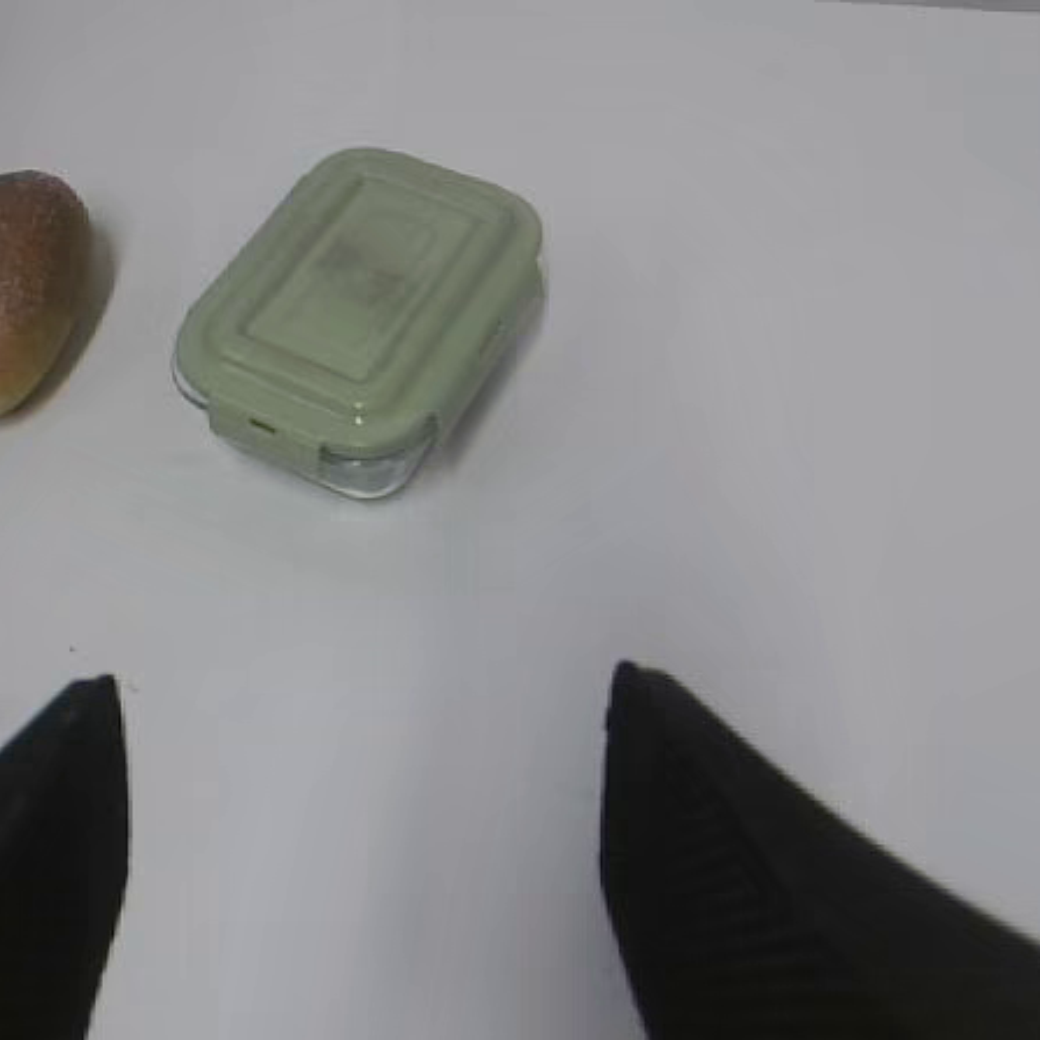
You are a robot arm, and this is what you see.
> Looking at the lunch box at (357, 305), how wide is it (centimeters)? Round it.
11 cm
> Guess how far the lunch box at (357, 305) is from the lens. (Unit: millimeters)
411 mm
